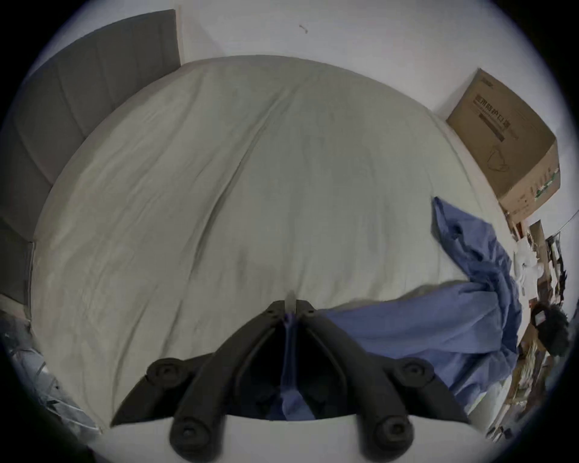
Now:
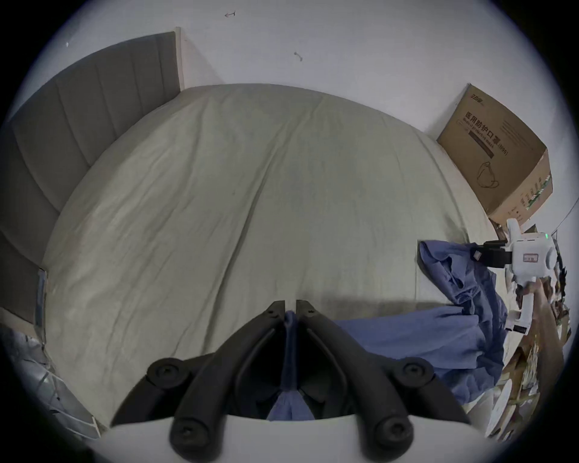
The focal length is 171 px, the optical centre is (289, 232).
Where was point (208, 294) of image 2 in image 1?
[186, 244]
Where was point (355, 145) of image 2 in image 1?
[362, 107]
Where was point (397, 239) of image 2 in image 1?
[411, 197]
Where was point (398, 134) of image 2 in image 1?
[406, 107]
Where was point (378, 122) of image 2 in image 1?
[385, 94]
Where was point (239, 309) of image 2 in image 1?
[222, 262]
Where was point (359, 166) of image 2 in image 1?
[366, 125]
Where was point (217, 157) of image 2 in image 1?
[213, 110]
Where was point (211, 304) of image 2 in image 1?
[188, 256]
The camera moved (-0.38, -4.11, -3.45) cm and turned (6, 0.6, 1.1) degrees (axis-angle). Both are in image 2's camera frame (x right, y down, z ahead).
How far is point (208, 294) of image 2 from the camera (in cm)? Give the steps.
Match in image 1: (186, 244)
Lens distortion: too large to triangulate
Depth: about 16.4 cm
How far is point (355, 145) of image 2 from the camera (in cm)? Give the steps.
Match in image 1: (362, 107)
Lens distortion: too large to triangulate
Depth: about 36.5 cm
